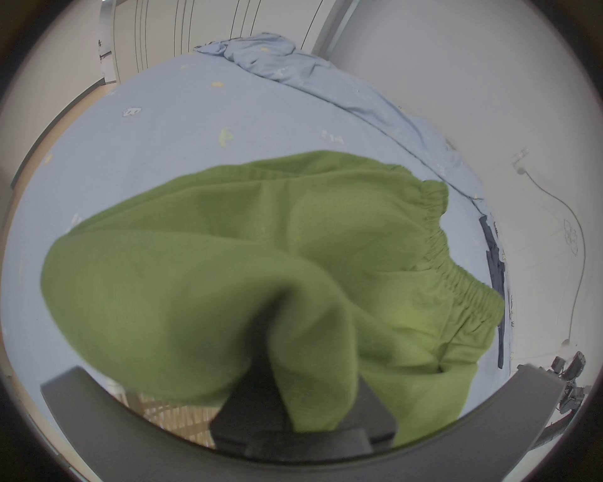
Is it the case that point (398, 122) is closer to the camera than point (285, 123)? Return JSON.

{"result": false}

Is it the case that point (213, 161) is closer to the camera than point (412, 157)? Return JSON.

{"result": true}

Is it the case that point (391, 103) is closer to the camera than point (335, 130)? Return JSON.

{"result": false}

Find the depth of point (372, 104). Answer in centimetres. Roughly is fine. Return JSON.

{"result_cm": 38}

